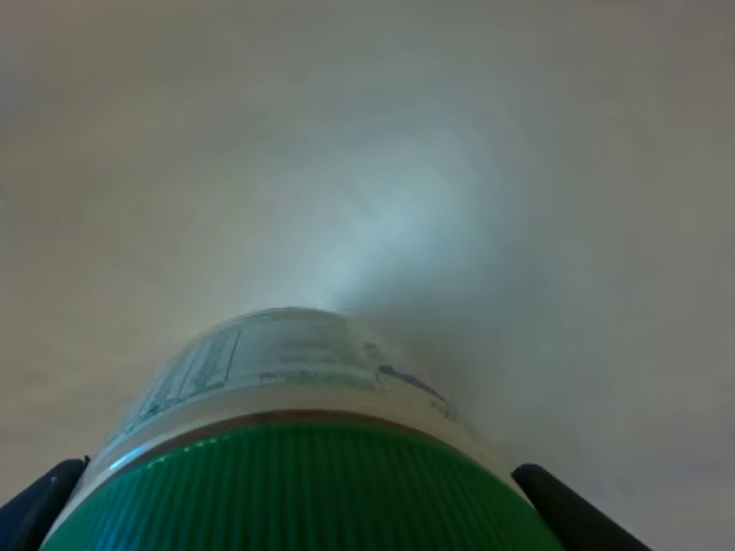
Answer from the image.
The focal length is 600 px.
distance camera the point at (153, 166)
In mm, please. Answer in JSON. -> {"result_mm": 290}
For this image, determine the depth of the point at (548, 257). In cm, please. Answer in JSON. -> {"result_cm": 27.9}
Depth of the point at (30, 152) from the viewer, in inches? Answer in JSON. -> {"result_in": 11.5}
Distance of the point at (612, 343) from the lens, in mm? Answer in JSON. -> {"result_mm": 276}
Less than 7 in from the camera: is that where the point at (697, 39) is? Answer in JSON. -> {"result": false}
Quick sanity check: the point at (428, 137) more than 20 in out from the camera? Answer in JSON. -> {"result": false}
